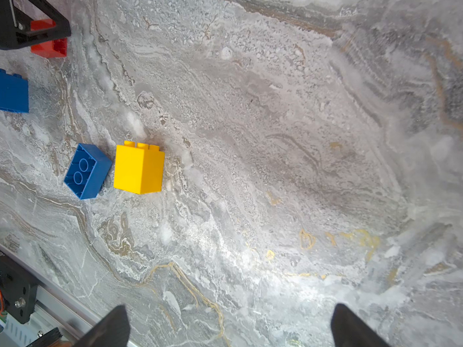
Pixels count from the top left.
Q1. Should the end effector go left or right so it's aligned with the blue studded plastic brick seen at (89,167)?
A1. left

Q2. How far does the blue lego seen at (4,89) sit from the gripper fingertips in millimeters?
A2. approx. 361 millimetres

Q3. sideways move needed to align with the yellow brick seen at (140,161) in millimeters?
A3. left by 77 millimetres

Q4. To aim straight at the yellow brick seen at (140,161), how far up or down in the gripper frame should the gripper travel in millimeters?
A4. up by 21 millimetres

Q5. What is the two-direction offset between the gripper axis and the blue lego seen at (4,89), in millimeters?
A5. left by 267 millimetres and up by 71 millimetres

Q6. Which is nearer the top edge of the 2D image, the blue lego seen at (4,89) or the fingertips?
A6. the blue lego seen at (4,89)

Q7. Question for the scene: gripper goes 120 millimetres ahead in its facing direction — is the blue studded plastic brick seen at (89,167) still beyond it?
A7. yes

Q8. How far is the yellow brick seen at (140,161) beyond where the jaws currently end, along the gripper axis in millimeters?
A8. approx. 128 millimetres

